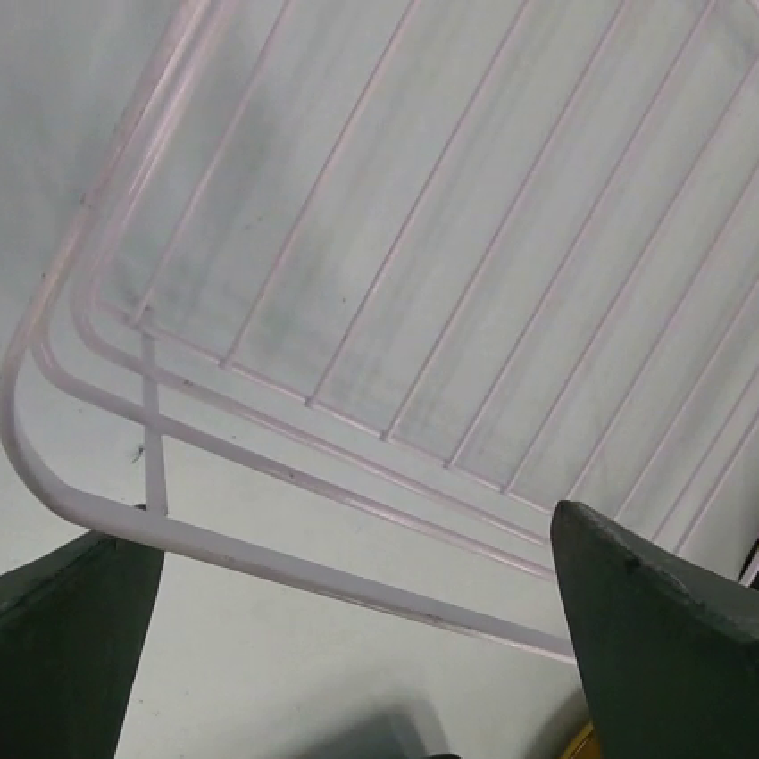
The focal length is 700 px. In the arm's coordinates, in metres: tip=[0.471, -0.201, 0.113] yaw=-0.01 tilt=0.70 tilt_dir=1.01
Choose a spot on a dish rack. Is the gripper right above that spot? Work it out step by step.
Dish rack: at (458, 266)
Spot straight below the gripper: (249, 400)
Error right in the image ≈ 0.077 m
Error up in the image ≈ 0.040 m
Image right, in the arm's axes = (cos(yaw), sin(yaw)) = (cos(-0.01), sin(-0.01)) = (1.000, -0.010)
Image up, in the arm's axes = (-sin(yaw), cos(yaw)) = (0.010, 1.000)
Move = error right · image right + error up · image up = 0.077 · (1.000, -0.010) + 0.040 · (0.010, 1.000) = (0.077, 0.039) m
New position = tip + move = (0.471, -0.201) + (0.077, 0.039) = (0.548, -0.162) m
Length of the move = √(0.077² + 0.039²) = 0.086 m
Lined up (within 0.02 m)? 0.086 ≥ 0.02, so no
